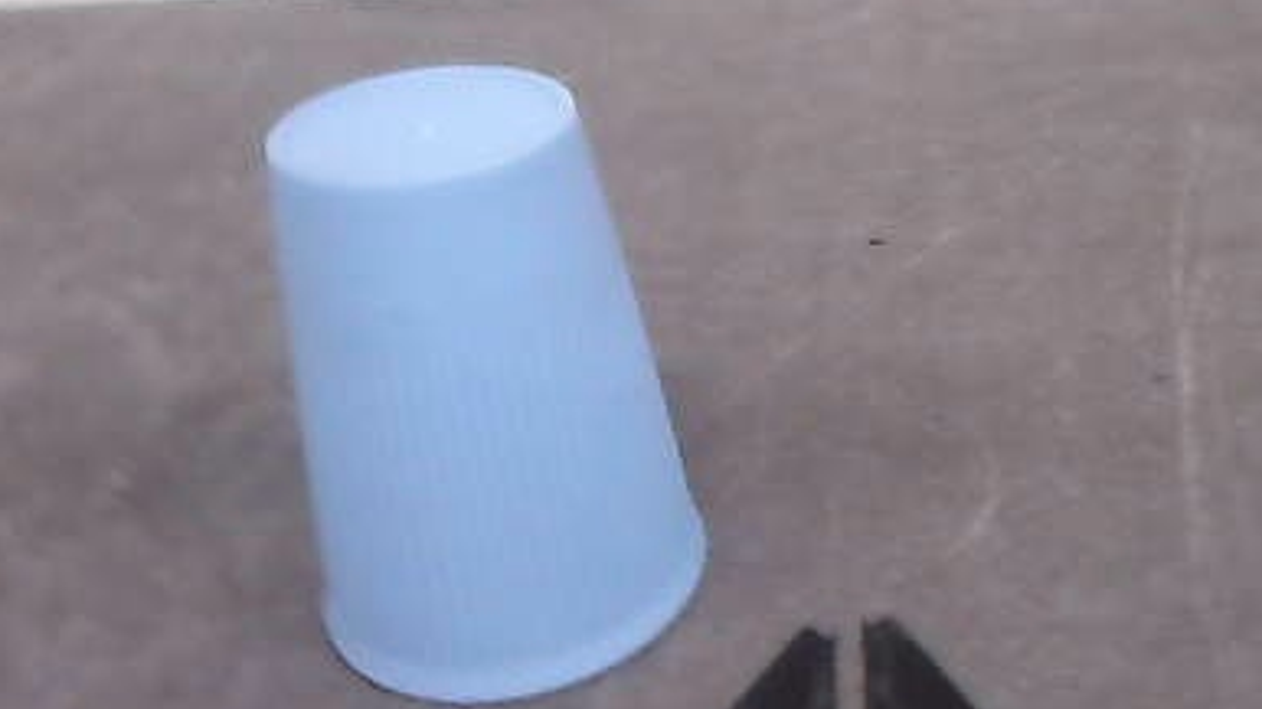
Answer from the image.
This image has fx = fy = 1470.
Q1. Could you tell me the width of the light-blue cup at [508, 524], in cm?
A1. 6.7

Q2. Okay, and how long is the light-blue cup at [508, 524], in cm?
A2. 12.5

